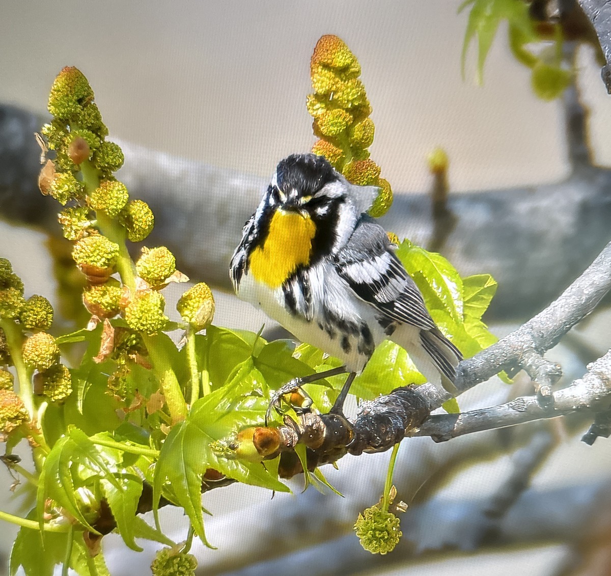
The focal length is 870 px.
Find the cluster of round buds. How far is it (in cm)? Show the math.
Pixel: (344, 117)
Edges: (321, 38), (375, 216)
Span in the image = sqrt((375 - 321)^2 + (216 - 38)^2) = 186 px
Actual span ≈ 6.5 cm
Distance = focal length * actual span / span in the image = 870 * 6.5 / 186 = 30.4 cm
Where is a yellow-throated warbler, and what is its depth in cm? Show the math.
Pixel: (334, 273)
Edges: (265, 194), (448, 389)
Span in the image = sqrt((448 - 265)^2 + (389 - 194)^2) = 267 px
Actual span ≈ 8.8 cm
Distance = focal length * actual span / span in the image = 870 * 8.8 / 267 = 28.7 cm
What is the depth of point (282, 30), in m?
0.310
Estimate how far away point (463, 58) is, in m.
0.313
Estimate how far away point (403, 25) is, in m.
0.310
